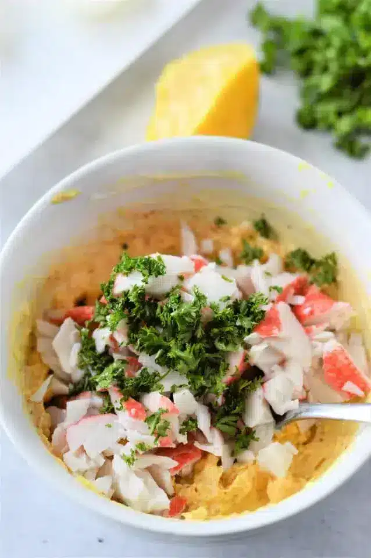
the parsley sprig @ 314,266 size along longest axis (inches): 0.9
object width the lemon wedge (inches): 1.6
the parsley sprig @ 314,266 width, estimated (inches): 0.5
